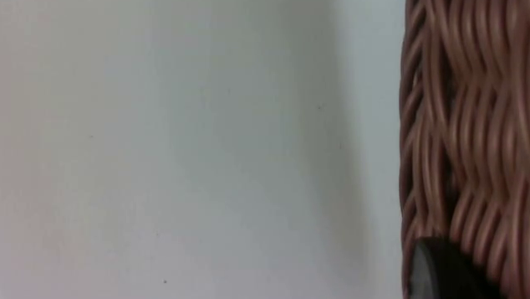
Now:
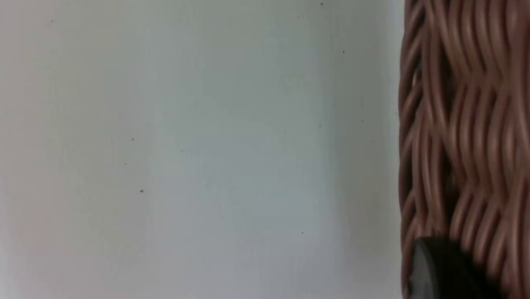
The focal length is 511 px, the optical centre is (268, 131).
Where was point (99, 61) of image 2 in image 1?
[134, 168]
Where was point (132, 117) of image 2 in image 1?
[161, 216]
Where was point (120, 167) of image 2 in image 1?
[151, 262]
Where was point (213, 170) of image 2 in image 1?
[233, 262]
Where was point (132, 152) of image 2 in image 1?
[161, 248]
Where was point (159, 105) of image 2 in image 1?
[185, 204]
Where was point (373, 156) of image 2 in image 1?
[379, 243]
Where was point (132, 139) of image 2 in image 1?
[161, 236]
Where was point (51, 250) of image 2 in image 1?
out of view
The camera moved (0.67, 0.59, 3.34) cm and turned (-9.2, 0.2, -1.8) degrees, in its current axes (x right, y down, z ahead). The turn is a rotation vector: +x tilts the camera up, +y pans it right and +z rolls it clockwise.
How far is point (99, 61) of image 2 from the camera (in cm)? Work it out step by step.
In image 1: (134, 168)
Lens distortion: small
Without the rotation = (134, 168) rotated by (9.2, -0.2, 1.8) degrees = (132, 81)
Parallax in x = 132 - 99 = 33 px
Pixels from centre = 132 - 268 = -136 px
Depth = (focal length * move right - pixels from centre * move ahead) / parallax = (511 * 0.67 - (-136) * 3.34) / 33 = (342.37 - (-454.24)) / 33 = 796.61 / 33 = 24.1 cm
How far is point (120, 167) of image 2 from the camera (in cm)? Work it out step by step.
In image 1: (151, 262)
Lens distortion: small
Without the rotation = (151, 262) rotated by (9.2, -0.2, 1.8) degrees = (150, 174)
Parallax in x = 150 - 120 = 30 px
Pixels from centre = 150 - 268 = -118 px
Depth = (focal length * move right - pixels from centre * move ahead) / parallax = (511 * 0.67 - (-118) * 3.34) / 30 = (342.37 - (-394.12)) / 30 = 736.49 / 30 = 24.5 cm
